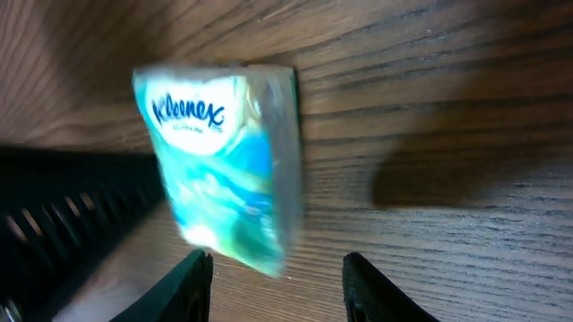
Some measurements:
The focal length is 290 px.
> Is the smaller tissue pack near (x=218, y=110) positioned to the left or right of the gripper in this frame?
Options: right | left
left
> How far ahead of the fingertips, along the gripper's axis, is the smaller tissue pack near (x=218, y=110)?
13 mm
